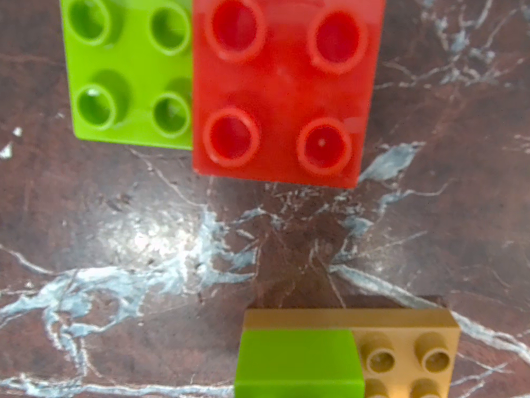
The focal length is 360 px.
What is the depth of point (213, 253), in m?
0.10
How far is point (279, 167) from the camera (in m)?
0.07
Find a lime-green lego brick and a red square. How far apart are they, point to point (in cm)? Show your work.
Lime-green lego brick: at (125, 20), depth: about 7.5 cm
Red square: at (288, 39), depth: about 6.0 cm
Difference in the image plane: about 3.6 cm
Depth difference = 7.5 - 6.0 = 1.5 cm
Straight-line distance = sqrt(difference in the image plane^2 + depth difference^2) = sqrt(3.6^2 + 1.5^2) = 3.9 cm
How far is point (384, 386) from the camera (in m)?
0.11
